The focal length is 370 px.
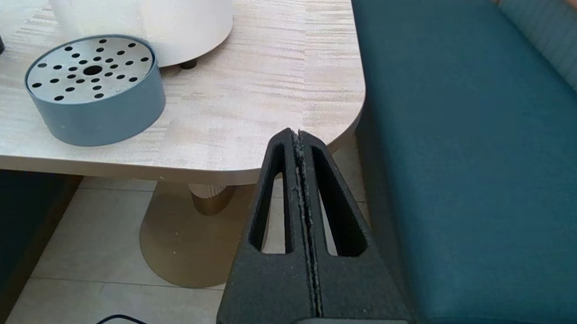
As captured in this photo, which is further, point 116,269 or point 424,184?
point 116,269

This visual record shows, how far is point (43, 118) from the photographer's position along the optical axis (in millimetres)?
321

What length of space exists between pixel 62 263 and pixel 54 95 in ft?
3.027

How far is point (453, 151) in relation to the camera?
788mm

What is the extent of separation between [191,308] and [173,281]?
3.83 inches

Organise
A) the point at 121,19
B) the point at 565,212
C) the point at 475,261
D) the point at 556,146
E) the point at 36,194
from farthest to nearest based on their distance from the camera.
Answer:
the point at 36,194
the point at 556,146
the point at 565,212
the point at 475,261
the point at 121,19

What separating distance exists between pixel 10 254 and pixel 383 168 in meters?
0.940

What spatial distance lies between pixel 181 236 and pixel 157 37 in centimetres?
84.3

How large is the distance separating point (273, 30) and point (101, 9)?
221 millimetres

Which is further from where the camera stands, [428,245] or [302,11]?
[428,245]

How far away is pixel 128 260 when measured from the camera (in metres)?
1.047

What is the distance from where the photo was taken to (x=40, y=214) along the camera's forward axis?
99.1 centimetres

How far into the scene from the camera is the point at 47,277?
0.991m

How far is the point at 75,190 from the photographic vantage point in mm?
1180

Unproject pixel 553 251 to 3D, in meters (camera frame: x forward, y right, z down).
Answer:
(0.640, 0.437, 0.149)

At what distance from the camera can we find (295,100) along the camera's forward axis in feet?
1.282

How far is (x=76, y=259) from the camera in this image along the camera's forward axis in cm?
103.6

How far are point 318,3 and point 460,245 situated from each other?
0.458 m

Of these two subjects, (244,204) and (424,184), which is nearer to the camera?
(424,184)

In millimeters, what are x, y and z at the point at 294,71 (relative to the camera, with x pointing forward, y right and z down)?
(430, 6, -106)

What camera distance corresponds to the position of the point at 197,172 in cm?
32.0

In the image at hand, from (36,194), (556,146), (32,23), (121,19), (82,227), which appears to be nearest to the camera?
(121,19)

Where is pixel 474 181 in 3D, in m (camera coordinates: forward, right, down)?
(0.736, 0.358, 0.037)
